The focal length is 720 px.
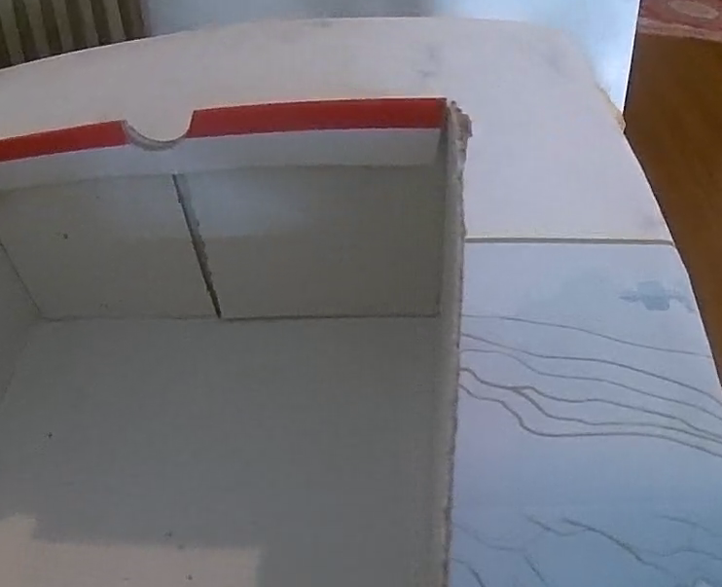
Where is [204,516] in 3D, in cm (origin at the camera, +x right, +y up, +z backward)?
(-5.8, -7.8, -25.0)

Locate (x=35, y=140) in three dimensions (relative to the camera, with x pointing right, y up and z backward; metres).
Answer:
(-0.126, 0.065, -0.259)

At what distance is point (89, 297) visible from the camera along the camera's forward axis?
0.319m

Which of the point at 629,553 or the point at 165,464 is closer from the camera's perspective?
the point at 629,553

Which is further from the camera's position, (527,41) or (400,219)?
(527,41)

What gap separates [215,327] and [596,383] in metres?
0.164

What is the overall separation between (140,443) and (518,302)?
17.1 centimetres

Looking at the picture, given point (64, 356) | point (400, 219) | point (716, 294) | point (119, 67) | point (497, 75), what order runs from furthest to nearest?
point (716, 294), point (119, 67), point (497, 75), point (64, 356), point (400, 219)

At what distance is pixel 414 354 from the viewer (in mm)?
292

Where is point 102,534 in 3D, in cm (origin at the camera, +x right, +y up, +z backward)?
(-9.9, -8.5, -24.9)

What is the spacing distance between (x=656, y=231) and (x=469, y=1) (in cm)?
99.3

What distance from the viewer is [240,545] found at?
0.240 metres

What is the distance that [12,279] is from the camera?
0.309 m

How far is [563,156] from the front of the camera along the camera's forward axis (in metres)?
0.395

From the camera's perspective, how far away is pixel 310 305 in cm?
30.5

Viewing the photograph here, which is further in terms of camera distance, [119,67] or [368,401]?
[119,67]

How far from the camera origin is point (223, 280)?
30.0 centimetres

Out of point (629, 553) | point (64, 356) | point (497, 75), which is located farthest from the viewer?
point (497, 75)

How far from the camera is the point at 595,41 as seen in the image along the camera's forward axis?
124.1cm

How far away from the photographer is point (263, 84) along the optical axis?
0.485 m

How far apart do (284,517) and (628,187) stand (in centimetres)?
25.3

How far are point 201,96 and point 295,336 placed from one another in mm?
251

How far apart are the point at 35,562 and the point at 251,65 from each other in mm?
376
